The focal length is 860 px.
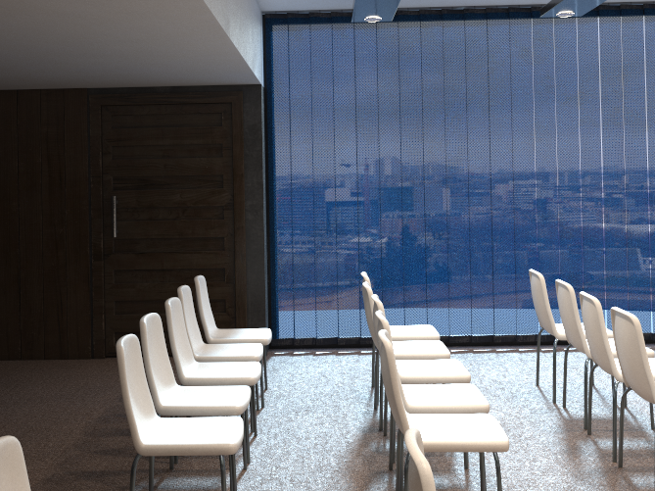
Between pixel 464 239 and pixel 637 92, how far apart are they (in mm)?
2090

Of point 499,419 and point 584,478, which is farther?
point 499,419

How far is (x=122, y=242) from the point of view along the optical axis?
7818mm

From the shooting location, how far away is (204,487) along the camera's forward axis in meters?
4.61

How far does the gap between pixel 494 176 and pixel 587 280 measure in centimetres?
127

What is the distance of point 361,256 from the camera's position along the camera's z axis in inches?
315

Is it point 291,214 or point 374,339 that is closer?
point 374,339

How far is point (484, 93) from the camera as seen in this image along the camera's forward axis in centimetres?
791

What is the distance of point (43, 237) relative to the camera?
7753mm

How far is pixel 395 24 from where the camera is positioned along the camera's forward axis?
7.86 m

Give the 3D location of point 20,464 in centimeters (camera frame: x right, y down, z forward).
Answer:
(-89, 63, 252)

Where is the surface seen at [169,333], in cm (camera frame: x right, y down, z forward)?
(-91, 50, 498)

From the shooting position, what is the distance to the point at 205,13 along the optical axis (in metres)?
4.29

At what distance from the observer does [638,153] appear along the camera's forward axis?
7.95m

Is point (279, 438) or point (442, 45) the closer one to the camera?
point (279, 438)

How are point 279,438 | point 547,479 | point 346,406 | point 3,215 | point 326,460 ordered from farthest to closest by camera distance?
point 3,215
point 346,406
point 279,438
point 326,460
point 547,479

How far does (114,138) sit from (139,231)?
880 millimetres

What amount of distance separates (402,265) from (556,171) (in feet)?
5.47

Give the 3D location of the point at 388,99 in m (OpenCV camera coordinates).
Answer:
(0.56, -1.35, 7.90)

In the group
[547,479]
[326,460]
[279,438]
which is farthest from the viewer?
[279,438]

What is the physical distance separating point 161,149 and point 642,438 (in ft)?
15.2

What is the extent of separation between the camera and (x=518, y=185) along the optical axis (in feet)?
26.1

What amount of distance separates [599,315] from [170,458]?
253cm
